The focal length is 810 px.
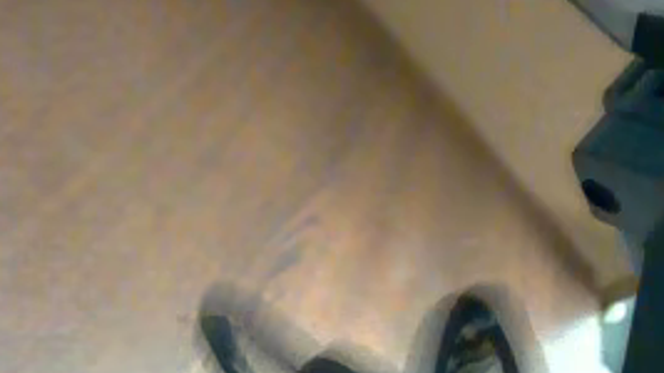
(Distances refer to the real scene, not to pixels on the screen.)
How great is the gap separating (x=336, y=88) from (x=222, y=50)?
0.14 m

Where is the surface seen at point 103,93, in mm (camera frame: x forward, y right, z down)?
(522, -138, -55)

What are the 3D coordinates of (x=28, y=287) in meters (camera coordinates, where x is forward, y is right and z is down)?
(0.403, -0.145, 0.050)

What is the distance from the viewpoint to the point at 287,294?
0.54 meters

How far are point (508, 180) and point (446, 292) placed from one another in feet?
0.93

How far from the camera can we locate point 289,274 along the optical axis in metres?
0.55

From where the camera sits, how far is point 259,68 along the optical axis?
673 millimetres

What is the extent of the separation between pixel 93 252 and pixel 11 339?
0.07m

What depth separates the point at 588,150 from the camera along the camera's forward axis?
126 mm

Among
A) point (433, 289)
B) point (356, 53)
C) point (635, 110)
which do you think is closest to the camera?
point (635, 110)

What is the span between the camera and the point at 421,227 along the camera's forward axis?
2.365 feet

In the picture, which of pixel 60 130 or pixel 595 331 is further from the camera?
pixel 595 331

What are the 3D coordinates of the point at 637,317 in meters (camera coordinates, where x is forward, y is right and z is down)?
(0.106, 0.042, 0.018)

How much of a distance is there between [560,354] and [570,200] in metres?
0.25

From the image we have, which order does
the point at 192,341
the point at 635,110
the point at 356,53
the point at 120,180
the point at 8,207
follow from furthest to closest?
the point at 356,53 → the point at 120,180 → the point at 192,341 → the point at 8,207 → the point at 635,110

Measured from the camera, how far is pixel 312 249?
0.58m

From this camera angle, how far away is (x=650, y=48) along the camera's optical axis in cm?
12.9

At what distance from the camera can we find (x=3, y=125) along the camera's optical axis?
452mm

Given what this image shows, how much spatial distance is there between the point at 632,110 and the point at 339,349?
0.44m

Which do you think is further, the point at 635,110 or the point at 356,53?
the point at 356,53

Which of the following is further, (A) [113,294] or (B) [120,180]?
(B) [120,180]

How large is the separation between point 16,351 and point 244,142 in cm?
26.0

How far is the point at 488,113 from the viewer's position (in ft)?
3.11
